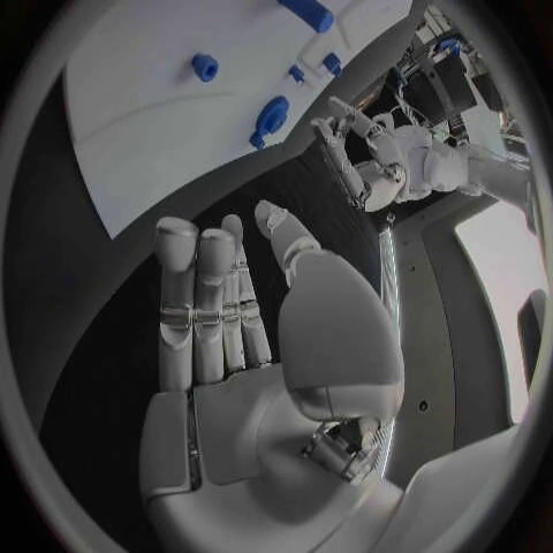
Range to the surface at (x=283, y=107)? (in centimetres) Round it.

17 cm.

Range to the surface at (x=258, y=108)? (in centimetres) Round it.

16 cm.

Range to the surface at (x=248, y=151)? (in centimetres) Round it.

24 cm.

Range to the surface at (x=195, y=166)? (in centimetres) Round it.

16 cm.

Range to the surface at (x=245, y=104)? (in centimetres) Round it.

13 cm.

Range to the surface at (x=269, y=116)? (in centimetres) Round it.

17 cm.

